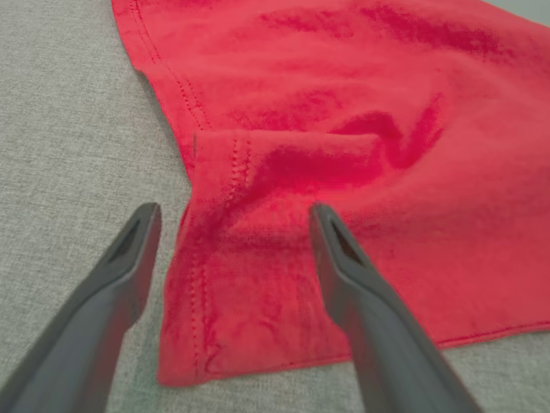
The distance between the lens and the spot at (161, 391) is 111 mm.
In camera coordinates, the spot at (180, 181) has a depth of 155 mm.
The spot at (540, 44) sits 229 mm from the camera.
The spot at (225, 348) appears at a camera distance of 120 mm.
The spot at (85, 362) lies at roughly 61 mm from the camera.
